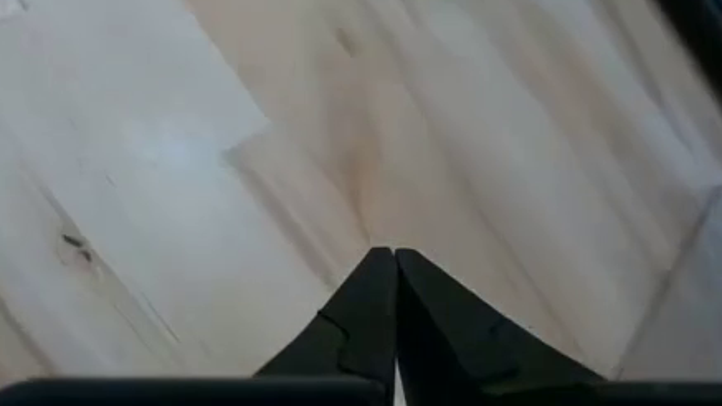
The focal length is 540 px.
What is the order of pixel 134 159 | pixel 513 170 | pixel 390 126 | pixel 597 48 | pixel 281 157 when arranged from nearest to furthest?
pixel 134 159 → pixel 281 157 → pixel 390 126 → pixel 513 170 → pixel 597 48

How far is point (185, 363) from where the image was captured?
16.3 centimetres

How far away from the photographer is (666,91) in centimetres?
28.0

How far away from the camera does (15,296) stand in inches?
5.83

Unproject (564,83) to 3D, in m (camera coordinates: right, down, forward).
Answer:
(0.094, -0.056, 0.251)

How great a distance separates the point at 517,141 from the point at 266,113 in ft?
0.36

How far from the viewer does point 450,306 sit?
0.256 feet

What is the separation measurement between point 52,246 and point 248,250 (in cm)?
5.8

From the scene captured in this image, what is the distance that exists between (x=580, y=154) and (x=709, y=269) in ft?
0.29

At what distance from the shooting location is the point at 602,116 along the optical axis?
257 mm

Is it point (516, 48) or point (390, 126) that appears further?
point (516, 48)

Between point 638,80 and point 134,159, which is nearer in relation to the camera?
point 134,159

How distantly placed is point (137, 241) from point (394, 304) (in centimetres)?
11.2

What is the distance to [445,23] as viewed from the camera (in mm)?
229

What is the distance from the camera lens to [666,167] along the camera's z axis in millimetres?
269

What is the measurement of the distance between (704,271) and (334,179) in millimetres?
192

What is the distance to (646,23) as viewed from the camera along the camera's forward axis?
0.28m

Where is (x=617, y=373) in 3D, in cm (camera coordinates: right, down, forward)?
(10.7, 7.1, 23.1)

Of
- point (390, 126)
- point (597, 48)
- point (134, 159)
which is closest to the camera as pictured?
point (134, 159)

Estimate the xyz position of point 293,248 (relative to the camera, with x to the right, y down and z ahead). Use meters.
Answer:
(-0.023, 0.015, 0.184)

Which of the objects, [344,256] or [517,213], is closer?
[344,256]

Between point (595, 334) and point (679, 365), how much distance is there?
0.154ft

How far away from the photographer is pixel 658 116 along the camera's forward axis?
27.4cm
